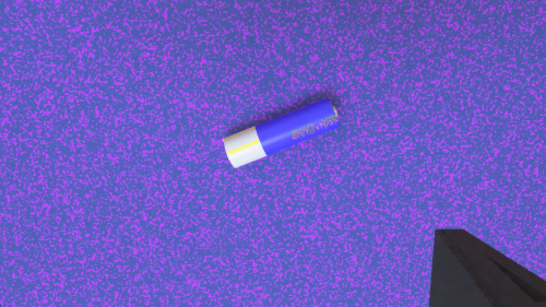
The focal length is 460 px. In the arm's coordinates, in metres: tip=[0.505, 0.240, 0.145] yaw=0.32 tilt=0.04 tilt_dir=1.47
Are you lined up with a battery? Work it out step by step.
Battery: at (281, 132)
Going straight down, the gripper lands at: (241, 124)
Gap right in the picture ≈ 0.018 m
Gap up in the picture ≈ -0.001 m
Picture right, in the arm's axes = (cos(yaw), sin(yaw)) = (cos(0.32), sin(0.32)) = (0.949, 0.315)
Picture up, in the arm's axes = (-sin(yaw), cos(yaw)) = (-0.315, 0.949)
Move = gap right * picture right + gap up * picture up = 0.018 * (0.949, 0.315) + (-0.001) * (-0.315, 0.949) = (0.017, 0.005) m
Goal = tip + move = (0.505, 0.240) + (0.017, 0.005) = (0.522, 0.245) m
Distance to move = sqrt(0.017^2 + 0.005^2) = 0.018 m
Lined up (within 0.02 m)? 0.018 < 0.02, so yes
